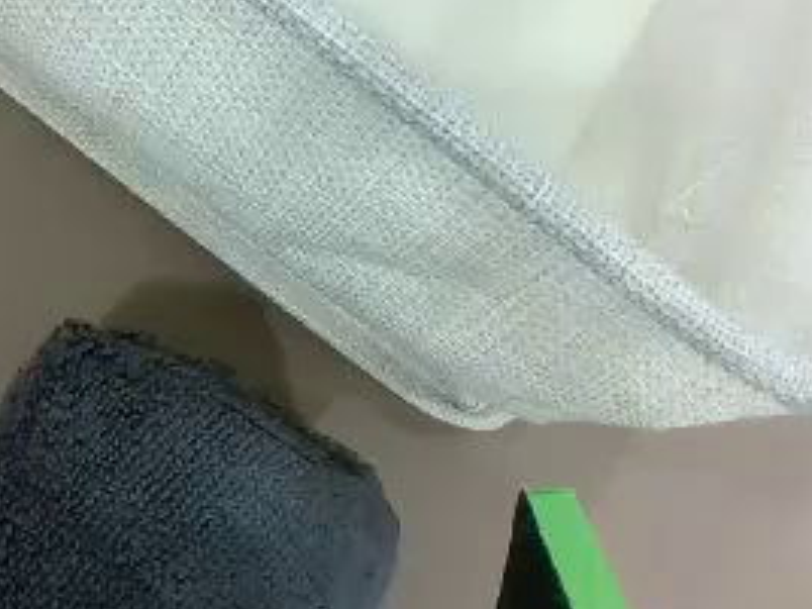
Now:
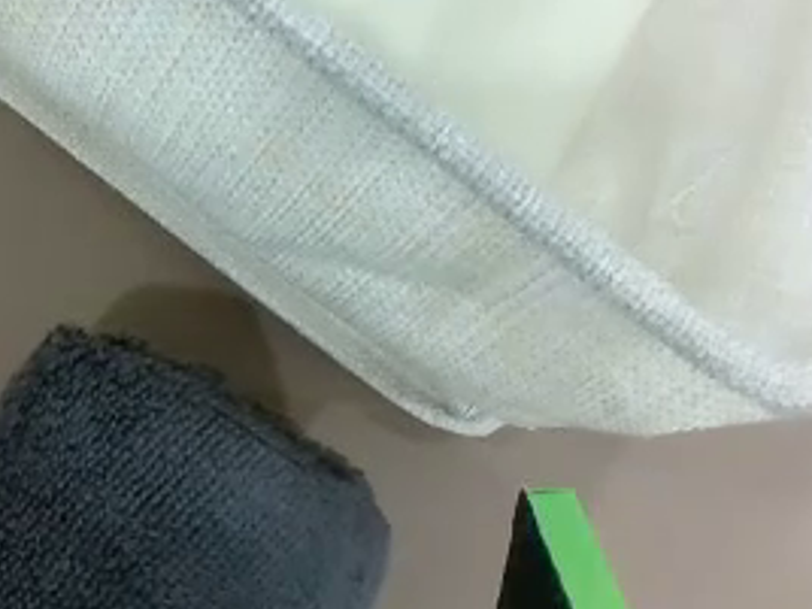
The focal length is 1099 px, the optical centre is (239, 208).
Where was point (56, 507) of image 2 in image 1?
[63, 503]
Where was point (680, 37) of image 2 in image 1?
[686, 33]
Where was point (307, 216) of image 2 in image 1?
[316, 211]
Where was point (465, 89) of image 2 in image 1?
[471, 85]
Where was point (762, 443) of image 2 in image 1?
[768, 441]
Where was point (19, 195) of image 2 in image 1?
[25, 191]
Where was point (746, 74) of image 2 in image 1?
[754, 69]
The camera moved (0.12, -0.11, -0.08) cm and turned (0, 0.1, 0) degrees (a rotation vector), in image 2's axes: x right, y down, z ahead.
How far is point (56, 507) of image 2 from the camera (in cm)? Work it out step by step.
Same point in image 1: (63, 503)
Lens distortion: too large to triangulate
Depth ≈ 17.3 cm
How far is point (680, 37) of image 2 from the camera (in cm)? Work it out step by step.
Same point in image 1: (686, 33)
Lens distortion: too large to triangulate
Depth ≈ 25.6 cm
